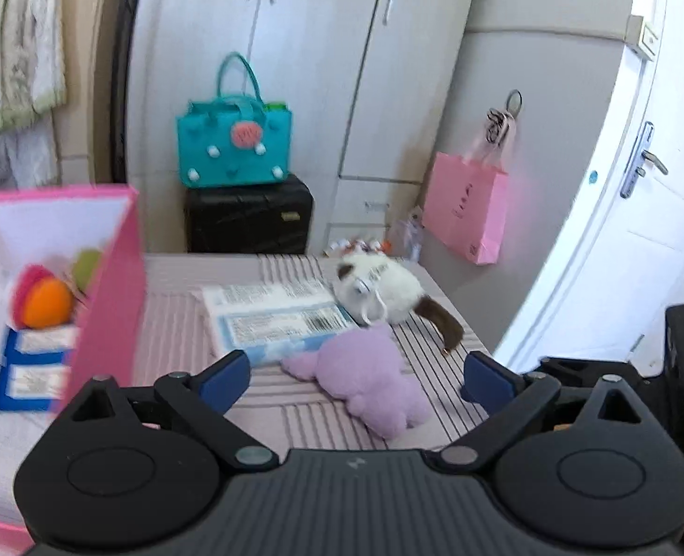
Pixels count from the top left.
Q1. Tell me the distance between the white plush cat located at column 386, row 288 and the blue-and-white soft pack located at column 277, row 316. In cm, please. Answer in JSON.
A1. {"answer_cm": 10.2}

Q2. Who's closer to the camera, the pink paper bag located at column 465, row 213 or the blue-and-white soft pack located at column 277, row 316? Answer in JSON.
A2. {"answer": "blue-and-white soft pack"}

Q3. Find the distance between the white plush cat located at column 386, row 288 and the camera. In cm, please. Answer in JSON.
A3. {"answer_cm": 32.0}

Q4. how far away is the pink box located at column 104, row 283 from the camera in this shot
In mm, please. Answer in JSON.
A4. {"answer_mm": 179}

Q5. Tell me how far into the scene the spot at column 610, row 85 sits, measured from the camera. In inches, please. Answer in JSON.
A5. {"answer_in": 19.9}

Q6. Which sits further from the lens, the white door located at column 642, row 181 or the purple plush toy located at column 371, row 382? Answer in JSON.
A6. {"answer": "white door"}

